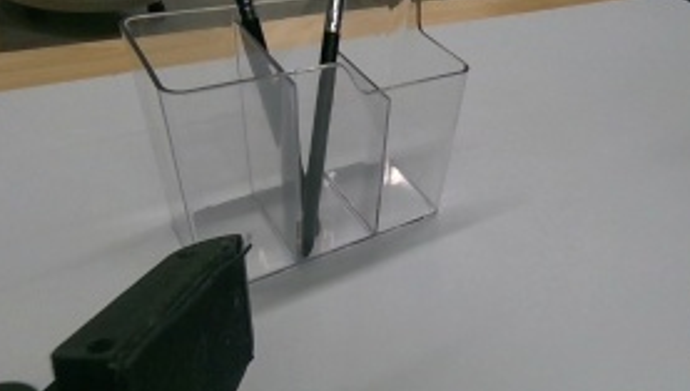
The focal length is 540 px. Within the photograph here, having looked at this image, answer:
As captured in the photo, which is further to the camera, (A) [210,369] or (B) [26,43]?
(B) [26,43]

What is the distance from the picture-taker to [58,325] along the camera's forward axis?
232 millimetres

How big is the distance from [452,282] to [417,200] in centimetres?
4.6

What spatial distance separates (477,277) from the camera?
25.7 cm

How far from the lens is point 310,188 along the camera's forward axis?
0.230 metres

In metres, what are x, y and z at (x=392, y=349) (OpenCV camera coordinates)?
(0.020, 0.065, 0.225)

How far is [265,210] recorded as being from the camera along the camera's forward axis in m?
0.226

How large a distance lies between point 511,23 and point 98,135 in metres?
0.360

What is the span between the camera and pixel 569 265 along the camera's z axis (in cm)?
26.4

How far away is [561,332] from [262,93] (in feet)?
0.537

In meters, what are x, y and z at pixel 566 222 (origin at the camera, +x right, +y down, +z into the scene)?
(0.124, 0.015, 0.290)

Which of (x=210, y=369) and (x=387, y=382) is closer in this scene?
(x=210, y=369)

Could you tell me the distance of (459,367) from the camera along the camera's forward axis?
0.218m

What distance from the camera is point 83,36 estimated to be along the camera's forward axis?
1744mm

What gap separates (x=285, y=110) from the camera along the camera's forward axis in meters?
0.201

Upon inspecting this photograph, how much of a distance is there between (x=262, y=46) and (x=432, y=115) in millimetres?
77

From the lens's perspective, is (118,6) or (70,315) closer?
(70,315)
